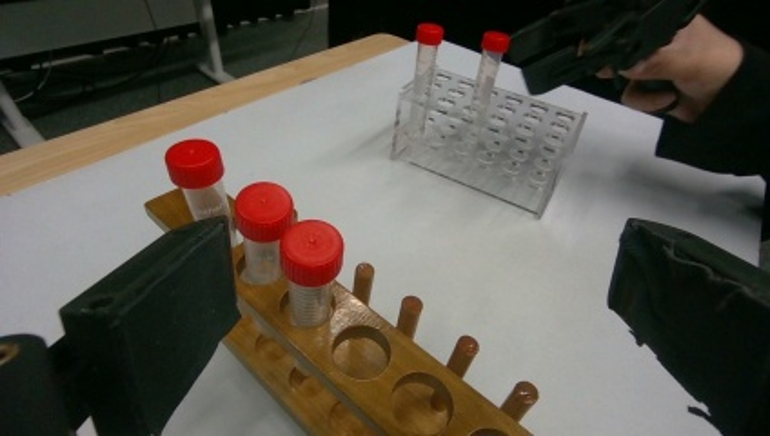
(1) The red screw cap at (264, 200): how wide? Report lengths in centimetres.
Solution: About 2.0 centimetres
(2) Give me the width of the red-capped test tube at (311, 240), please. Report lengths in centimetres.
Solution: About 1.8 centimetres
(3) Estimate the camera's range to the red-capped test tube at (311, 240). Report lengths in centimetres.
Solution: About 13.0 centimetres
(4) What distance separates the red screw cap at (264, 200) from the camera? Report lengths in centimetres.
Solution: About 14.3 centimetres
